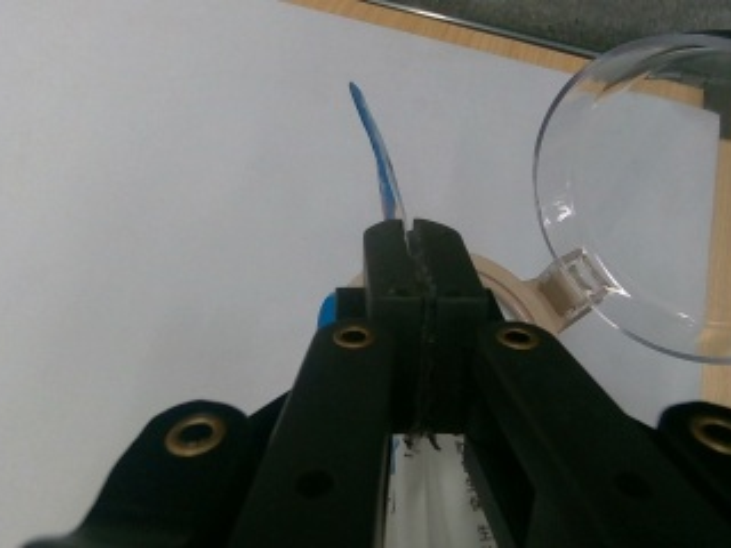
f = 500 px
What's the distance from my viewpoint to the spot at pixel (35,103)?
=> Approximately 31.2 cm.
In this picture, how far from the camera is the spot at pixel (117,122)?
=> Approximately 30.7 cm.
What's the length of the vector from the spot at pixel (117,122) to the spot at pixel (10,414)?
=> Approximately 17.6 cm.
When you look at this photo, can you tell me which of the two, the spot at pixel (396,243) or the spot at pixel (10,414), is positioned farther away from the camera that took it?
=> The spot at pixel (10,414).
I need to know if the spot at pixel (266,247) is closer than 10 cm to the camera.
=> No.
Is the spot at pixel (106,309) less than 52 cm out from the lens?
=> Yes.
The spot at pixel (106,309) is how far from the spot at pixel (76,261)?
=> Approximately 3.5 cm.
